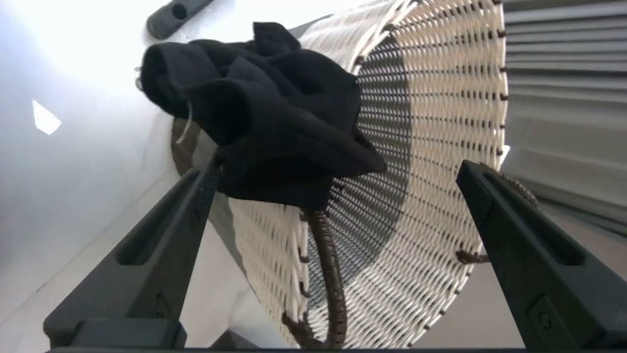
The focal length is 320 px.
<question>The surface at x=558, y=156 is it farther from camera than the surface at x=19, y=225?
Options: No | Yes</question>
<answer>Yes</answer>
<question>The surface at x=295, y=286 is it farther from camera than the surface at x=317, y=164?
Options: Yes | No</question>
<answer>Yes</answer>
<question>Work out how far the surface at x=5, y=81 is from the camera's viewpoint.
Options: 237 millimeters | 471 millimeters</question>
<answer>471 millimeters</answer>
<question>The surface at x=2, y=163 is how far from the camera?
Options: 926 millimeters | 1750 millimeters | 259 millimeters | 490 millimeters</question>
<answer>490 millimeters</answer>
